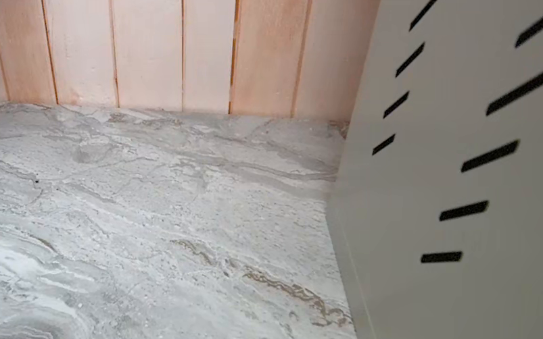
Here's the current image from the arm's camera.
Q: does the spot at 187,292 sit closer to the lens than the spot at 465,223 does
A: No
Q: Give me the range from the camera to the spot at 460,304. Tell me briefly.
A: I'd estimate 6.3 in.
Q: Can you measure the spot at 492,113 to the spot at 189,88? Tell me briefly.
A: Roughly 13.9 in in a straight line.
